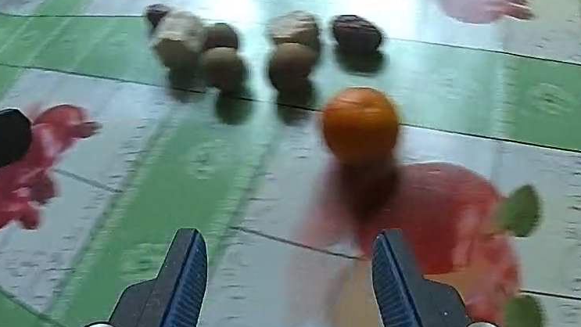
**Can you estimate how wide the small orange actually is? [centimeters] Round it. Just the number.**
3

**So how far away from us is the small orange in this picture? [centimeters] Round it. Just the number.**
19

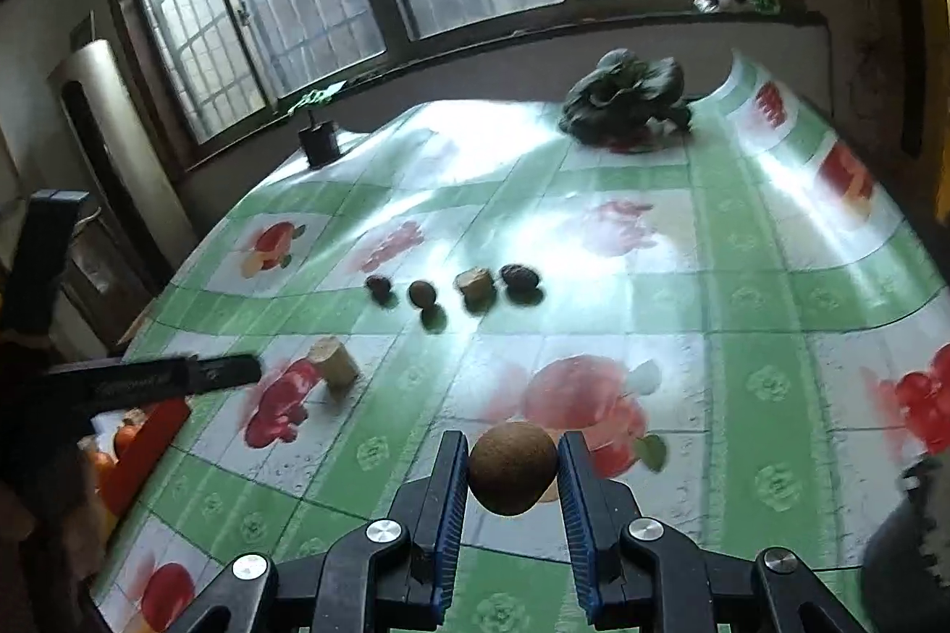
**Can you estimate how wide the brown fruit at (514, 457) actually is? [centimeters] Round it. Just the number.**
2

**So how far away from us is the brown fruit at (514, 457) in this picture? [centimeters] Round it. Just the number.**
11

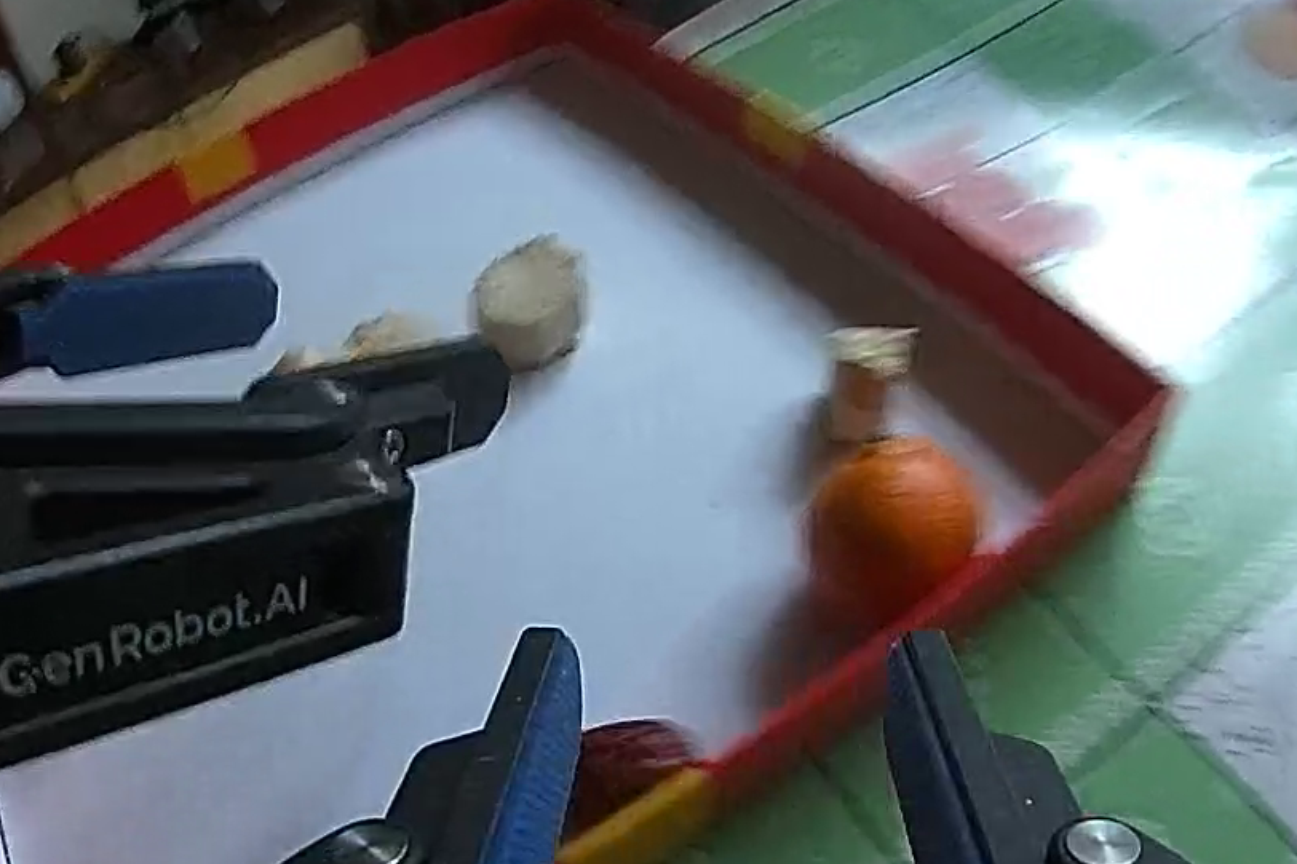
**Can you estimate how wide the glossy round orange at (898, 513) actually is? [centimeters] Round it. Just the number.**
3

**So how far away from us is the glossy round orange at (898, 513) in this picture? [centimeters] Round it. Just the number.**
17

